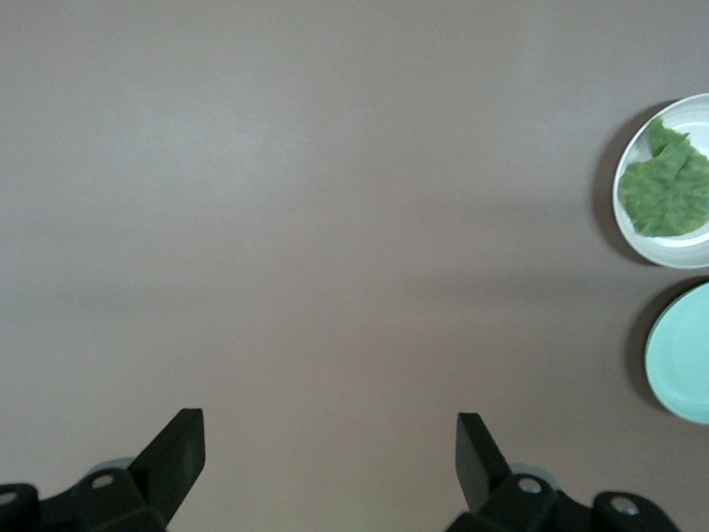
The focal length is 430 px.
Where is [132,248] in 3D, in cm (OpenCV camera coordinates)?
(-29.2, -2.8, 55.4)

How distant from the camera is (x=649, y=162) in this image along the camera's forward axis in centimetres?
49.3

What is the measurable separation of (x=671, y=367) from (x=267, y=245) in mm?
545

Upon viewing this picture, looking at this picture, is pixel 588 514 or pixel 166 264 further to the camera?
pixel 166 264

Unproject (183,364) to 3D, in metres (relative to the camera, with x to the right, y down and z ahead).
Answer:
(-0.240, 0.128, 0.587)

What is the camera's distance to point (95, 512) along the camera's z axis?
0.303 feet

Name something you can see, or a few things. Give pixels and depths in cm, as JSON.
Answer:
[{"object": "beige plate", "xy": [665, 251], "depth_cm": 52.0}, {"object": "lettuce", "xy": [665, 191], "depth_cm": 50.4}]

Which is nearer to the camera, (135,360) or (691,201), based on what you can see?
(691,201)

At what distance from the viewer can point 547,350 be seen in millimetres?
567

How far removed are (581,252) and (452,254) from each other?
0.16 metres

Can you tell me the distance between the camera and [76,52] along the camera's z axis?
504mm

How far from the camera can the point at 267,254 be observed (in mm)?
550

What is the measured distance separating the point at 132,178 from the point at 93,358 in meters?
0.26

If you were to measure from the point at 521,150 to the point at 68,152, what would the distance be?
1.827 ft

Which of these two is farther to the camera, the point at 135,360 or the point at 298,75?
the point at 135,360

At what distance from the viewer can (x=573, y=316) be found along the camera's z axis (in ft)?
1.82

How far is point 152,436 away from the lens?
613 millimetres

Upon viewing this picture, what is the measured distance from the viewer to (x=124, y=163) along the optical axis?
53.0 centimetres
